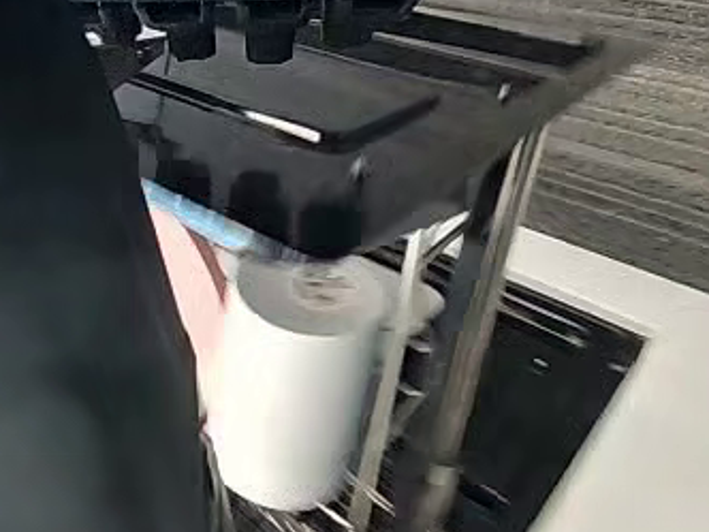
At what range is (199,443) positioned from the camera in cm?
8.1

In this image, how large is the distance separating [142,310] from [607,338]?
0.551m

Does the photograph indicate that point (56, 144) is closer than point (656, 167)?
Yes

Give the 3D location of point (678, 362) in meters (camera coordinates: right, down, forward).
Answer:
(0.241, 0.070, 0.557)

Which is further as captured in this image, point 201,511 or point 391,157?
point 391,157

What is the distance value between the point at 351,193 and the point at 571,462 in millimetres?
388

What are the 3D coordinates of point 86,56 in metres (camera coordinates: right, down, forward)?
(-0.026, -0.020, 0.057)

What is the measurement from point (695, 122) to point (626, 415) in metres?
0.275

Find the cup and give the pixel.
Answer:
(289, 381)

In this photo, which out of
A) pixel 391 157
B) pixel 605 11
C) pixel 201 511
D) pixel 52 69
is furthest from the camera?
pixel 605 11

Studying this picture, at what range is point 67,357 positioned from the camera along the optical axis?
0.189 ft

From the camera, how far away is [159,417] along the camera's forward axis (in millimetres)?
69

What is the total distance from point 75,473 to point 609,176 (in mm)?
669

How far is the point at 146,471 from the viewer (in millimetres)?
68

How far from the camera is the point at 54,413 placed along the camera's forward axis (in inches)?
2.29

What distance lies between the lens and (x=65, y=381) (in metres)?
0.058

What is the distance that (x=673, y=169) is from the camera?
636mm

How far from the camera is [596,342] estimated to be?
564mm
